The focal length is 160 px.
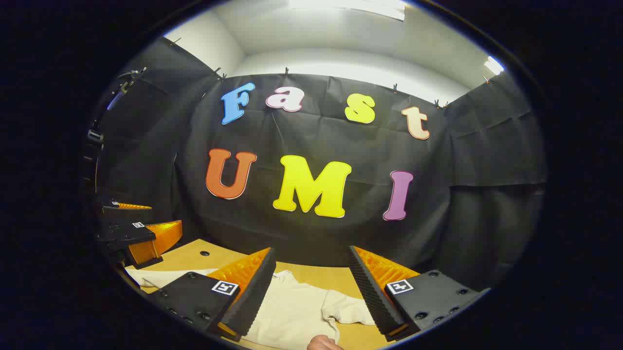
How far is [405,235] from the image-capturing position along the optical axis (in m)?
0.74

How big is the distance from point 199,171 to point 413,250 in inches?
55.72

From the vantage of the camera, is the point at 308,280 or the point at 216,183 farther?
the point at 216,183

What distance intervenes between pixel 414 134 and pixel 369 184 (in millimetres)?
563

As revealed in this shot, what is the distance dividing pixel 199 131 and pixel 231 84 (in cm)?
48.2

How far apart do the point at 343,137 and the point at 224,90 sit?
3.171ft

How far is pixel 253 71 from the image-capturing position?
0.93 metres

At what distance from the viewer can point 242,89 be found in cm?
85.2

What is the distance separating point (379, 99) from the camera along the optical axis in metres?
0.97

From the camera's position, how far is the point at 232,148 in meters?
0.80

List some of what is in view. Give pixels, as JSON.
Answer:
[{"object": "short sleeve", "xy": [348, 306]}]

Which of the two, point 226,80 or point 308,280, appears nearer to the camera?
point 308,280

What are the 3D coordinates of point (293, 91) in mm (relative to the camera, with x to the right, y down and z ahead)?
(-127, -672, 894)

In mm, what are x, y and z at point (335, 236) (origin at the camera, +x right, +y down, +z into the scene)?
(118, 336, 745)

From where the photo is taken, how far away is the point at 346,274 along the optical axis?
2.122ft

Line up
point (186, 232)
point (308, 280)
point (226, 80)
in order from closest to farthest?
point (308, 280)
point (186, 232)
point (226, 80)

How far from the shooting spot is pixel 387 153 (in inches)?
33.28

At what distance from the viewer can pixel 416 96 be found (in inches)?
39.15
